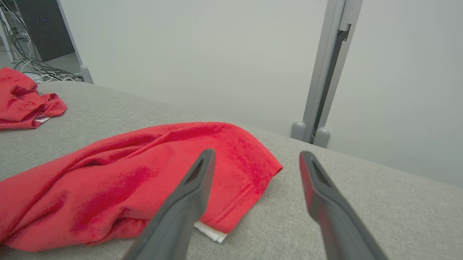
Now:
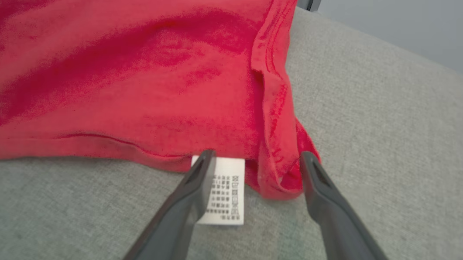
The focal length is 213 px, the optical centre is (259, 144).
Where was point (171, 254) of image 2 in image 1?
on the gripper
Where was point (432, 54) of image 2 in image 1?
[442, 156]
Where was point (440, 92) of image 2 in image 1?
out of view
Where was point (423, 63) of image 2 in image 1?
[445, 198]
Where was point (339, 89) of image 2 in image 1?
out of view
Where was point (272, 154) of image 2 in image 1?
moved
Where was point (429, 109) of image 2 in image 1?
out of view
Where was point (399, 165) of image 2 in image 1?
out of view
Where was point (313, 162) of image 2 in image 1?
on the gripper
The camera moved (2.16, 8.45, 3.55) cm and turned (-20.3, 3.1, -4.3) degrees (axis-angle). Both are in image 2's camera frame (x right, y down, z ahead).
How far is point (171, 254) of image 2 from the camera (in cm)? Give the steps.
Same point in image 1: it moves with the camera, so can't triangulate
Depth ~ 6.1 cm
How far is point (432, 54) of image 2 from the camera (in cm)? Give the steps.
Same point in image 1: (442, 156)
Lens distortion: too large to triangulate
Depth ~ 45.8 cm
